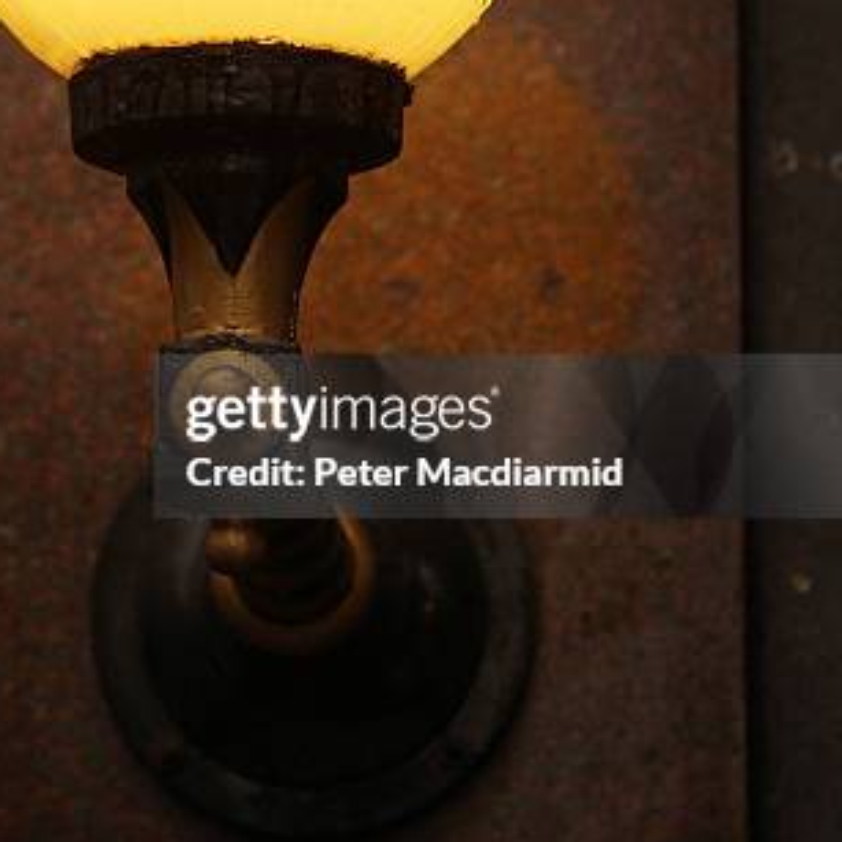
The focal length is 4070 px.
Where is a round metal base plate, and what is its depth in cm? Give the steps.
Position in the image: (325, 700)
Edge pixels: (105, 678), (527, 667)
Size in pixels = √((527 - 105)² + (678 - 667)²) = 422 px
Real size ≈ 19.1 cm
Distance from the camera = focal length · real size / size in pixels = 4070 · 19.1 / 422 = 184.2 cm
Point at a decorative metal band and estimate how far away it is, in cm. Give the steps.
Position in the image: (237, 105)
Edge pixels: (69, 102), (407, 102)
Size in pixels = 407 - 69 = 338 px
Real size ≈ 12.6 cm
Distance from the camera = focal length · real size / size in pixels = 4070 · 12.6 / 338 = 151.7 cm
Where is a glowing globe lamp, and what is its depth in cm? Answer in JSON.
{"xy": [253, 53], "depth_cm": 151.0}
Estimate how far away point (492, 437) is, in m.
1.84
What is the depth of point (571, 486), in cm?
186.5
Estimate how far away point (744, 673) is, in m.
1.86
